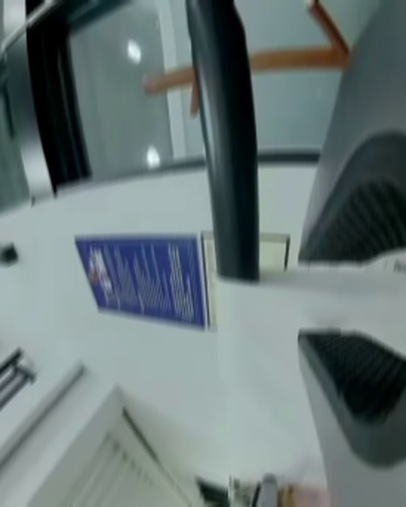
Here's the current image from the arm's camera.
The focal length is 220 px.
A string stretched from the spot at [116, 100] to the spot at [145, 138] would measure 24.1 cm.
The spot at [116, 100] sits 89.7 cm from the camera.
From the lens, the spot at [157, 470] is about 166.3 cm away.
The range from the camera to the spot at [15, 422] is 74.2 cm.
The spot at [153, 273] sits 65.0 cm from the camera.
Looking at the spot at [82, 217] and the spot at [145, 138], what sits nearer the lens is the spot at [82, 217].
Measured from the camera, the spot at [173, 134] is 86.5 cm away.
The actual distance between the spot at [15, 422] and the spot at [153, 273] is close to 117.6 cm.
